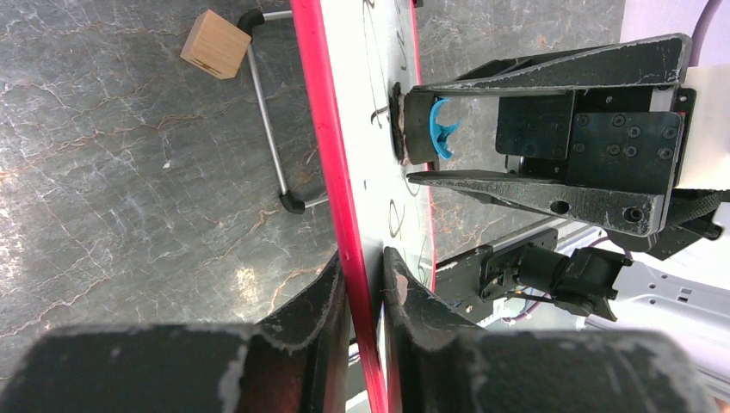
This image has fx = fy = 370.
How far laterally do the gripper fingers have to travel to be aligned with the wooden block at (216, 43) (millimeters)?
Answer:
For the wooden block at (216, 43): 94 millimeters left.
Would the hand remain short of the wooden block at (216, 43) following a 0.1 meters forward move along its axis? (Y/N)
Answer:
Y
